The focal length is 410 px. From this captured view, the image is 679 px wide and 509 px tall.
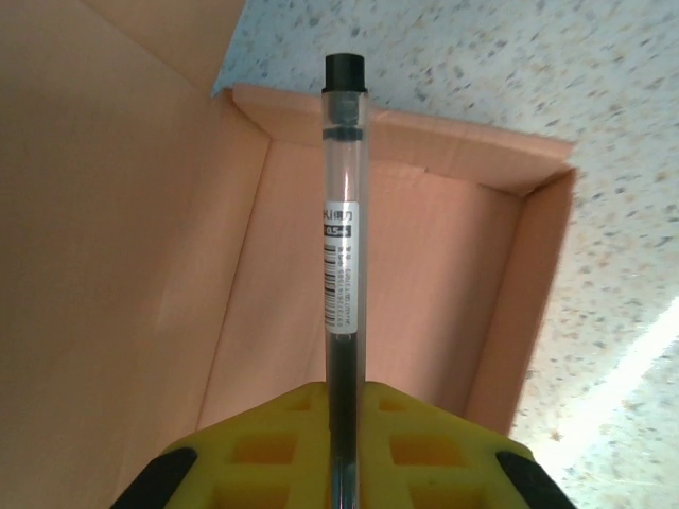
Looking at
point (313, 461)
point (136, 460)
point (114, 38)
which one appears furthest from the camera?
point (136, 460)

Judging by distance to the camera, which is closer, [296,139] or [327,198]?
[327,198]

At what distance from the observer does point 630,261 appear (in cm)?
14.4

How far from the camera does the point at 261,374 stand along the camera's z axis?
0.542ft

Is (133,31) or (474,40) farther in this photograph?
(474,40)

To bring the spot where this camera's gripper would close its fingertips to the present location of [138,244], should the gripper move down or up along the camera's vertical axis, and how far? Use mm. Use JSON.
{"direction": "up", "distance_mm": 37}

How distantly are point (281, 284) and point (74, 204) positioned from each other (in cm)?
8.7

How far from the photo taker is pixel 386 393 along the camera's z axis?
0.083 meters

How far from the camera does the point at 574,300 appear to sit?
14.7 centimetres

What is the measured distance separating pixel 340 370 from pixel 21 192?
6.8 cm

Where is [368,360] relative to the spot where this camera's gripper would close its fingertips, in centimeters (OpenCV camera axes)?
(1.0, 0.6, 6.5)

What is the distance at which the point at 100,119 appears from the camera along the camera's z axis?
0.088 metres

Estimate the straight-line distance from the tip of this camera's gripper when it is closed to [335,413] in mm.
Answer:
12

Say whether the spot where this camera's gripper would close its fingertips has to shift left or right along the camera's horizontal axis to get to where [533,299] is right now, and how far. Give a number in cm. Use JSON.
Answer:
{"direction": "right", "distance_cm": 5.5}

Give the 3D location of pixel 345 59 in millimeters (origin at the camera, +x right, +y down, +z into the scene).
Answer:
(1, -33, 71)

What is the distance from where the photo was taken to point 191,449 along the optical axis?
2.49 inches

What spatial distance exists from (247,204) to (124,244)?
2.47 inches

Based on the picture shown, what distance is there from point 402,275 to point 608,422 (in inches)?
3.51

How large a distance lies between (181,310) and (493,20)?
0.154 m

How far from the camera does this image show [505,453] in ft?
0.201

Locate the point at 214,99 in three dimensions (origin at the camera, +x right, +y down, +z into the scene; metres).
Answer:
(-0.038, -0.047, 0.124)

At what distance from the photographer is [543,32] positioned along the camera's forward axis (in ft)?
0.490

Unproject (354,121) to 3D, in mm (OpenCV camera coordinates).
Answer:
(3, -24, 74)

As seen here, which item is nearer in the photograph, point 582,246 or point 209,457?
point 209,457

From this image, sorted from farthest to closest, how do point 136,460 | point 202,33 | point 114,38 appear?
point 136,460
point 202,33
point 114,38

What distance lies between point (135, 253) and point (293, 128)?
0.068 metres

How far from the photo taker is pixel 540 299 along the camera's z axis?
11.4 cm
